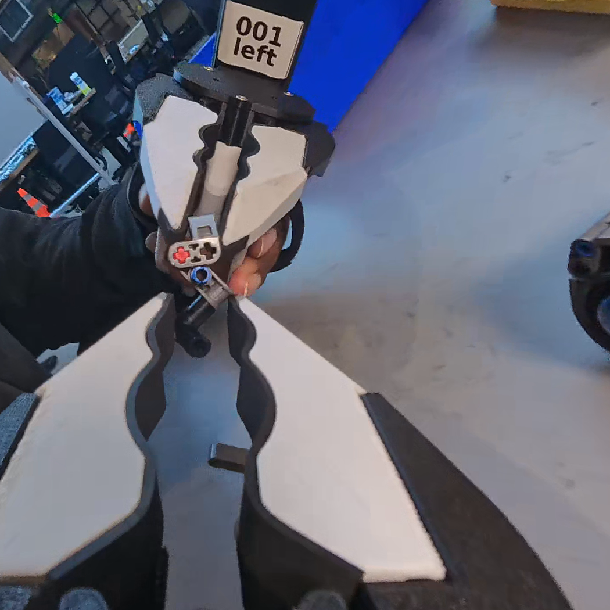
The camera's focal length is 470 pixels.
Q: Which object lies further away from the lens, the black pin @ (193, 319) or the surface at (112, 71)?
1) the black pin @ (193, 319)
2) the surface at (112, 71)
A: 2
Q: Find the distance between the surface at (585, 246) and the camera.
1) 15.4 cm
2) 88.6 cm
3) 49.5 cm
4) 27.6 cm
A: 1
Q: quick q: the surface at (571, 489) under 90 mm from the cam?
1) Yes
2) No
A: 2
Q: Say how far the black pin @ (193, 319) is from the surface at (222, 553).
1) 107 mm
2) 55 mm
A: 1
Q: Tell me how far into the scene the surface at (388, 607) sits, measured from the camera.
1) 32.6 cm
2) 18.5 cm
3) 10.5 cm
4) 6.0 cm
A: 4
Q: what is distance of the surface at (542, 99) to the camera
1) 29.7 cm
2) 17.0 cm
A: 1
